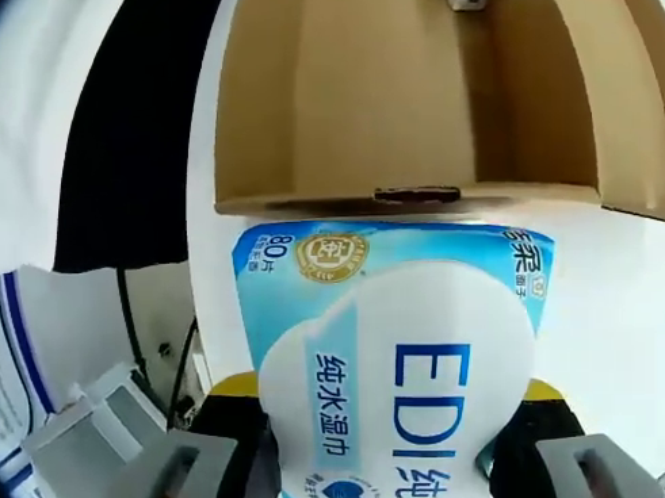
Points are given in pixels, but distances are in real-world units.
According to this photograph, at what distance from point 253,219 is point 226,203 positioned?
10.2 cm

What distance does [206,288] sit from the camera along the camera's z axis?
0.719ft

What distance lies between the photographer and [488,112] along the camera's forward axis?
154mm

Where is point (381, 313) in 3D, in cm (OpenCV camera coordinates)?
(1.1, 1.5, 6.2)

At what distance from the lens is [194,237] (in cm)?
21.6

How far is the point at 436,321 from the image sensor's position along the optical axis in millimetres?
59

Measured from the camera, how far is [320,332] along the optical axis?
0.07 metres

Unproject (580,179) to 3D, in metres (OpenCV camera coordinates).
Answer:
(0.103, -0.030, 0.084)

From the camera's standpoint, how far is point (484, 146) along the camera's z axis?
157 millimetres

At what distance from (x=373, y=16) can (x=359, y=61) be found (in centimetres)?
4.6

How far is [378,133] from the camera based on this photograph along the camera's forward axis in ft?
0.56

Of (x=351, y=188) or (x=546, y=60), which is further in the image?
(x=351, y=188)

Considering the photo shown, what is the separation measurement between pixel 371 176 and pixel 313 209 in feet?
0.27

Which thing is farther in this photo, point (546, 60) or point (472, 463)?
point (546, 60)

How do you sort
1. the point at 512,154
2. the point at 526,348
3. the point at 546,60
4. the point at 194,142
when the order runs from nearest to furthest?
the point at 526,348 < the point at 546,60 < the point at 512,154 < the point at 194,142

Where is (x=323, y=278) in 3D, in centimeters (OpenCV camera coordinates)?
(-0.2, 0.7, 7.0)

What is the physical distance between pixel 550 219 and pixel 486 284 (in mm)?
155

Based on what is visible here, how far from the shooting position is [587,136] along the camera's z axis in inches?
2.94

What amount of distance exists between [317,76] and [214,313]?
199 mm

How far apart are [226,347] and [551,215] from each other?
0.897ft

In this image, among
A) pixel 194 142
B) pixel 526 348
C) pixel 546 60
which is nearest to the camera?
pixel 526 348

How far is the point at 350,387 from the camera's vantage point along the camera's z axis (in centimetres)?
6.4

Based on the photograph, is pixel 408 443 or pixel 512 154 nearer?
pixel 408 443
